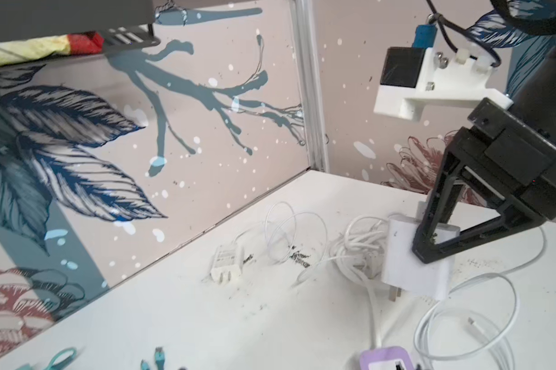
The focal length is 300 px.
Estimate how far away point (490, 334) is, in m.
0.336
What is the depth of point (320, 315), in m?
0.395
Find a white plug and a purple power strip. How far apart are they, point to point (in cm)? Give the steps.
White plug: pixel (225, 271), depth ≈ 47.3 cm
Purple power strip: pixel (385, 364), depth ≈ 29.3 cm
Offset in the image plane ≈ 20.2 cm
Depth offset = 47.3 - 29.3 = 18.0 cm
Straight-line distance = √(offset in the image plane² + depth offset²) = √(20.2² + 18.0²) = 27.1 cm
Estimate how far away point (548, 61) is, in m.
0.171
